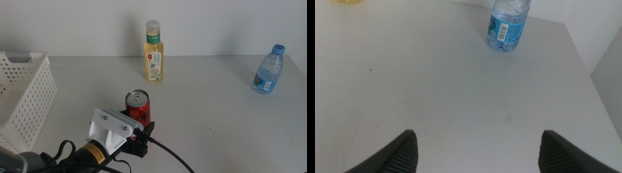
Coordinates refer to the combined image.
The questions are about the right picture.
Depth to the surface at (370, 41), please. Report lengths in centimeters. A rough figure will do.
38cm
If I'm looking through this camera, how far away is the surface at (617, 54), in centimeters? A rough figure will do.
57cm
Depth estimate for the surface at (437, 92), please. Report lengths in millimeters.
317mm
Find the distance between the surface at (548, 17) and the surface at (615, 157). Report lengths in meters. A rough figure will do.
0.41m
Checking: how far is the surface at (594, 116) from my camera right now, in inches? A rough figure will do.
13in
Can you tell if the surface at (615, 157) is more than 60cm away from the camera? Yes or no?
No
